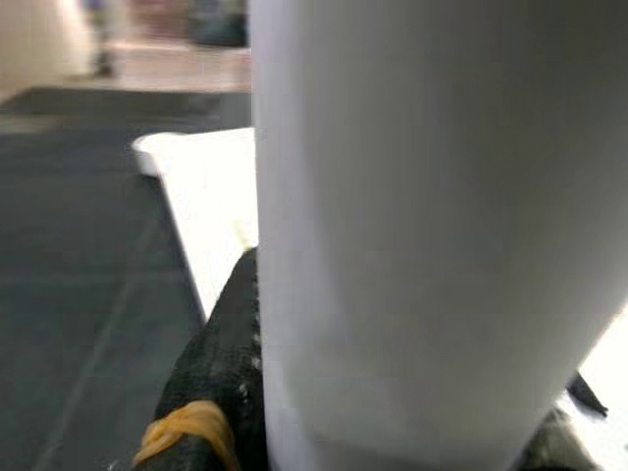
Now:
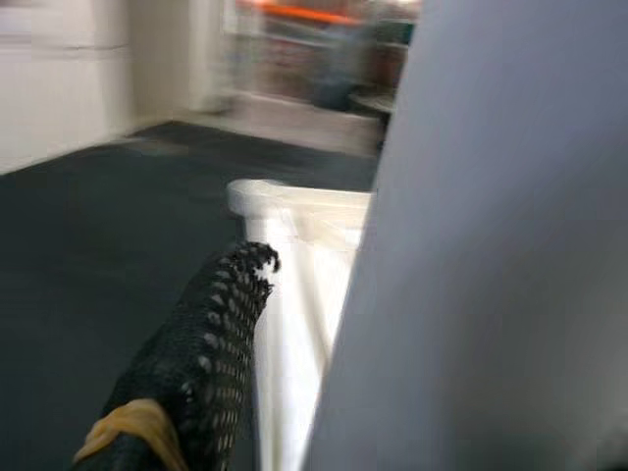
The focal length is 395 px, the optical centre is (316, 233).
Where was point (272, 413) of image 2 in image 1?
hidden
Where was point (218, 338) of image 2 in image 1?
on the gripper
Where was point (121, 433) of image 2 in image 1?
on the gripper
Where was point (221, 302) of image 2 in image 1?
on the gripper
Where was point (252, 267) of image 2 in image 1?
on the gripper
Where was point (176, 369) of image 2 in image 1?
on the gripper
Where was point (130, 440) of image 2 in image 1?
on the gripper
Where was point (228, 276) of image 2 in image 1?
on the gripper
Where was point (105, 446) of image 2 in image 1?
on the gripper
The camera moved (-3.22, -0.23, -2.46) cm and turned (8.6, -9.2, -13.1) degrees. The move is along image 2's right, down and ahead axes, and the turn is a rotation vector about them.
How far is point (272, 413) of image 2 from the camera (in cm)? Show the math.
In image 1: hidden, so can't triangulate
Depth by eye: about 23.4 cm
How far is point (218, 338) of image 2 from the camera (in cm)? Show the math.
In image 1: it moves with the camera, so can't triangulate
Depth by eye: about 6.9 cm
